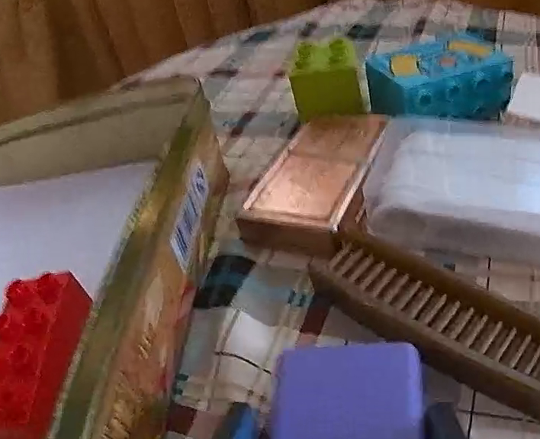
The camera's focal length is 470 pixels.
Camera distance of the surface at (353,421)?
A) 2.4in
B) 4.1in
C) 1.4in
B
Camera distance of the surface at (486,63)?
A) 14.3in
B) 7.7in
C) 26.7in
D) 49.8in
B
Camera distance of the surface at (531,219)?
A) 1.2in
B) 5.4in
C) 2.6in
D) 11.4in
B
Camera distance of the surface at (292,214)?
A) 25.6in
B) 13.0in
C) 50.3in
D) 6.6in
D
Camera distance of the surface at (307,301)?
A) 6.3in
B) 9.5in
A
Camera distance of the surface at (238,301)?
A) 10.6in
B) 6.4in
B
